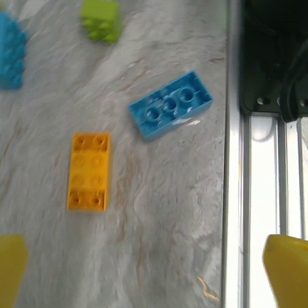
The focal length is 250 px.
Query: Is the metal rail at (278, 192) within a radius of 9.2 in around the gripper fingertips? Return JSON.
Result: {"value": true}
